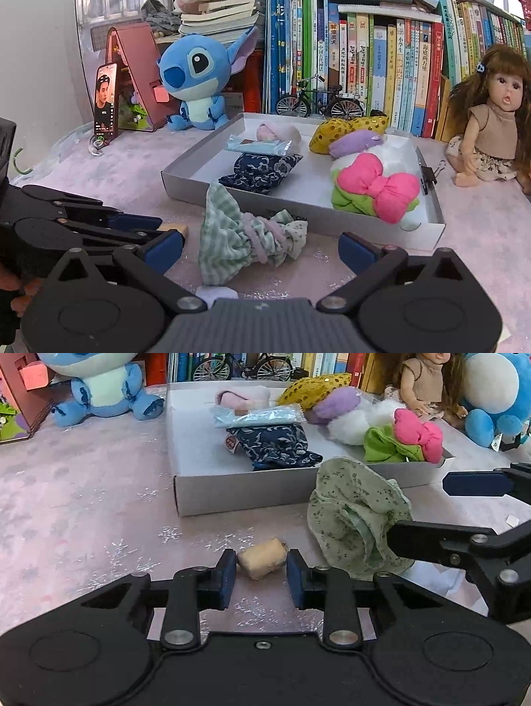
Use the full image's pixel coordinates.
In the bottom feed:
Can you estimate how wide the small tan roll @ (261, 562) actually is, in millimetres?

19 mm

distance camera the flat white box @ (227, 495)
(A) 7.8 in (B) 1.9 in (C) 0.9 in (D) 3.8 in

A

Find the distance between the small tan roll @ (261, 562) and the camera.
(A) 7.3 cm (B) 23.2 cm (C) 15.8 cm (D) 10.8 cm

C

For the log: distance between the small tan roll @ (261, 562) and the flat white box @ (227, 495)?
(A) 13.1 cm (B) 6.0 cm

B

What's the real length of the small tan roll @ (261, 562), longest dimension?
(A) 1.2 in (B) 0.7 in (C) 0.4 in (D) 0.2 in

A

